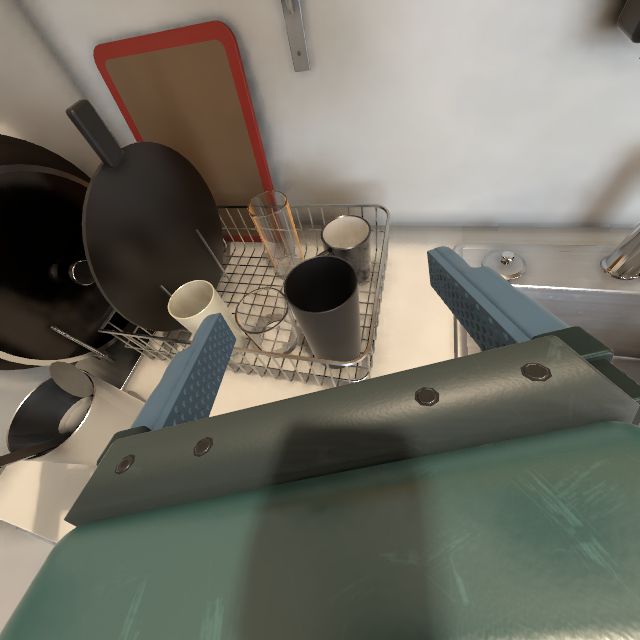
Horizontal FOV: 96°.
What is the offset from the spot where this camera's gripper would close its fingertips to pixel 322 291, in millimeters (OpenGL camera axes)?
(2, 29, -248)

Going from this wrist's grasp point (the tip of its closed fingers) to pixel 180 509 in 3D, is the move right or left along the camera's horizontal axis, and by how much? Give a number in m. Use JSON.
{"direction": "left", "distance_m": 0.028}

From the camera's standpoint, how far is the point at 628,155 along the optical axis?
40.8 cm

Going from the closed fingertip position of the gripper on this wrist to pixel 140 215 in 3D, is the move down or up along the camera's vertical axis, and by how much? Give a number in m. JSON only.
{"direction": "up", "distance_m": 0.125}

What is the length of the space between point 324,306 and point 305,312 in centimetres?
12.5

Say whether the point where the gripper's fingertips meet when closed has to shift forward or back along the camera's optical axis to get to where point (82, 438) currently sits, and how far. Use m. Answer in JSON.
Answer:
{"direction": "forward", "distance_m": 0.166}

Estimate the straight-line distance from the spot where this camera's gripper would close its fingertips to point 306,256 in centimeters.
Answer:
45.3

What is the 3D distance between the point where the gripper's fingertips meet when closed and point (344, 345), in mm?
229

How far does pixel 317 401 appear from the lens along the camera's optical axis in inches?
2.56

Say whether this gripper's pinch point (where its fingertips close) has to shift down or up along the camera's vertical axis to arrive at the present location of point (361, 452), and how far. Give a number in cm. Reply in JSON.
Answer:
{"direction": "down", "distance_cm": 3.6}

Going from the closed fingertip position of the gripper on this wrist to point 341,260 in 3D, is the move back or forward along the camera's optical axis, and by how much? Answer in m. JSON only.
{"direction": "forward", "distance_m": 0.188}

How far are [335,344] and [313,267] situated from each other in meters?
0.102

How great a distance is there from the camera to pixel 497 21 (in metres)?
0.329

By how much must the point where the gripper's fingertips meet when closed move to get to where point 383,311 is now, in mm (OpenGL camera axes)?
(106, 3, -332)

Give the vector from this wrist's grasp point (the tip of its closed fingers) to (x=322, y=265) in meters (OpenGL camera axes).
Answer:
(0.001, 0.057, -0.207)

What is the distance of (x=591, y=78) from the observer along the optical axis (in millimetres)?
351

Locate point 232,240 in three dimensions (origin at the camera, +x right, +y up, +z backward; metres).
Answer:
(-0.200, 0.182, -0.650)

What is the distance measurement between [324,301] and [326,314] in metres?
0.116

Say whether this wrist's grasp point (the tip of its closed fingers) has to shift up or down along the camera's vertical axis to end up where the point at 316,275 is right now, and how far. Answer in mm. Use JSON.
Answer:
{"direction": "up", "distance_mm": 47}

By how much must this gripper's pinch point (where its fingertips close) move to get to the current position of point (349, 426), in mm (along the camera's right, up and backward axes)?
(4, -33, 95)
